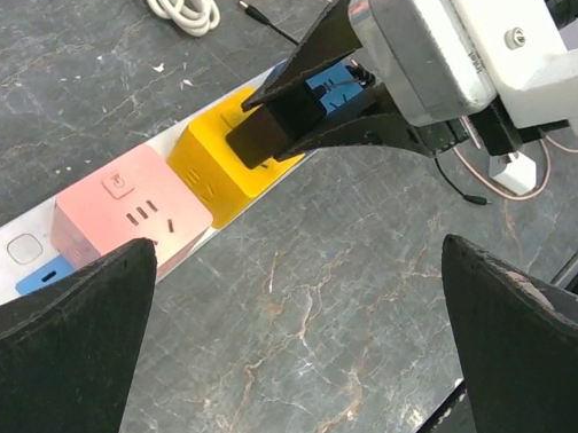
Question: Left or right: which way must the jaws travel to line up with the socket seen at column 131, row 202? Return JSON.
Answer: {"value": "left"}

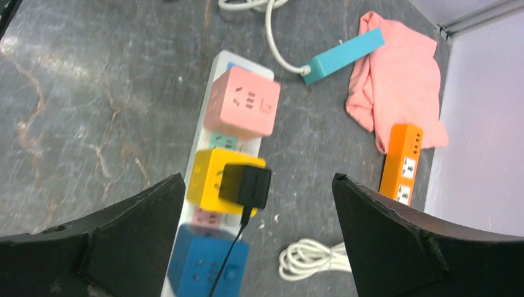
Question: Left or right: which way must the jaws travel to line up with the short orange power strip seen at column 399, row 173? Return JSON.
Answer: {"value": "right"}

